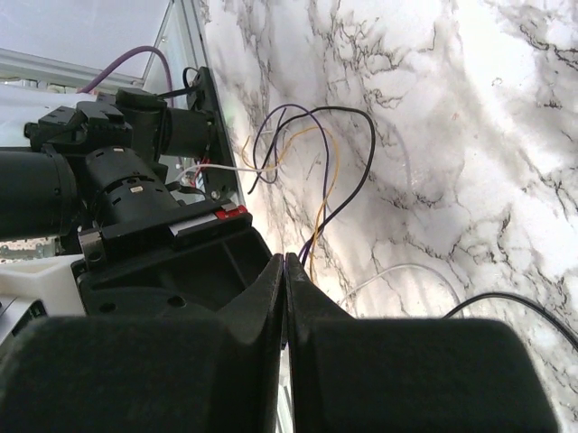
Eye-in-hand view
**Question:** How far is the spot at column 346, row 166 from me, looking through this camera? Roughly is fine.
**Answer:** Roughly 29 cm

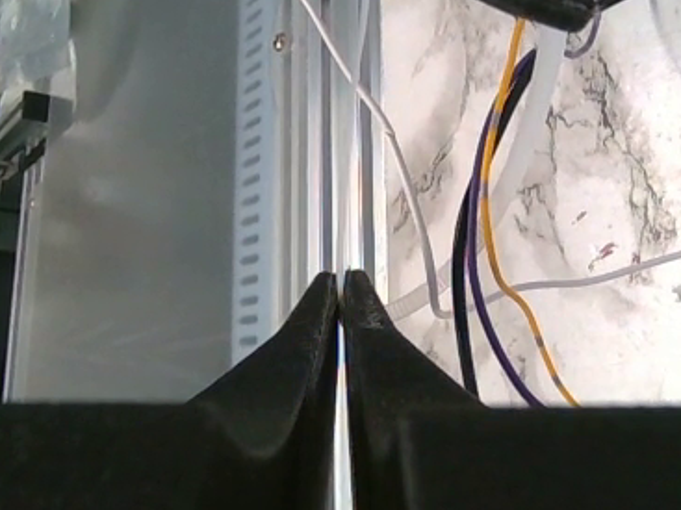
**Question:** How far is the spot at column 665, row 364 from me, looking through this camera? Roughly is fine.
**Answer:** Roughly 20 cm

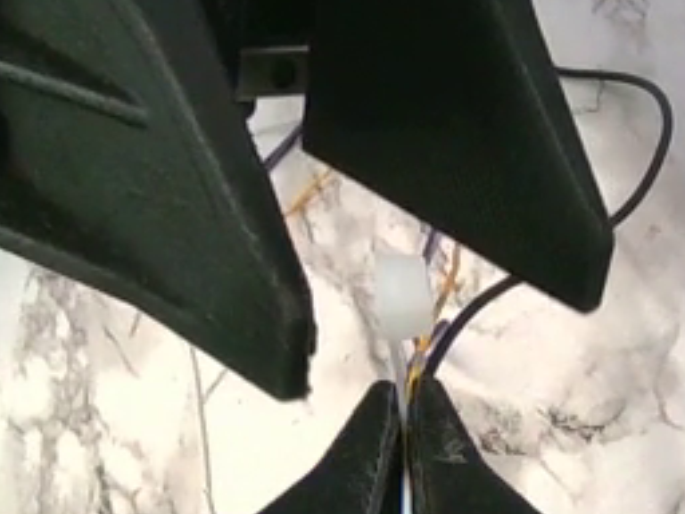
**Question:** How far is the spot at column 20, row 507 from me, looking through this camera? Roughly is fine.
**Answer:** Roughly 34 cm

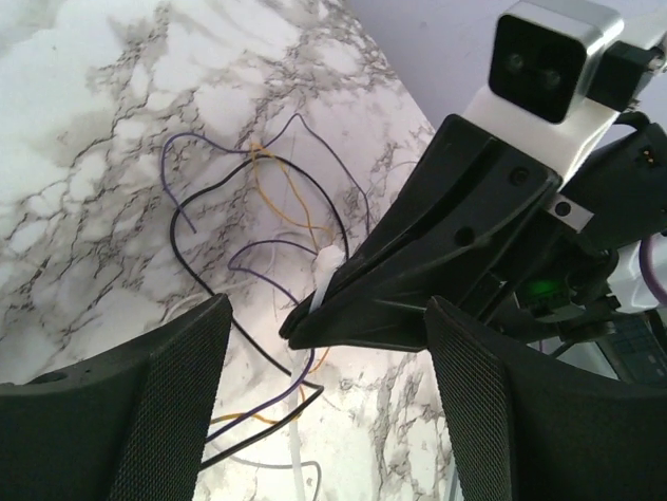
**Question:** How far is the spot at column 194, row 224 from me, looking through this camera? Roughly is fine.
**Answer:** Roughly 26 cm

